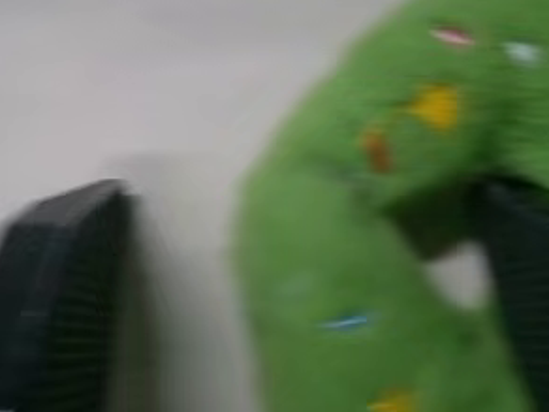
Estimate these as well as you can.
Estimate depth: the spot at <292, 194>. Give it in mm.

Approximately 99 millimetres.

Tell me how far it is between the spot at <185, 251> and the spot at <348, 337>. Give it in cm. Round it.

Around 3 centimetres, point to point.

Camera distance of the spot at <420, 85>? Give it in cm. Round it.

The depth is 10 centimetres.

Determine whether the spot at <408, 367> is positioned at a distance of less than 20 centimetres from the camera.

Yes

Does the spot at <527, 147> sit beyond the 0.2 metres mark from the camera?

No

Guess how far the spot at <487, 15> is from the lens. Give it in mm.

About 105 millimetres.

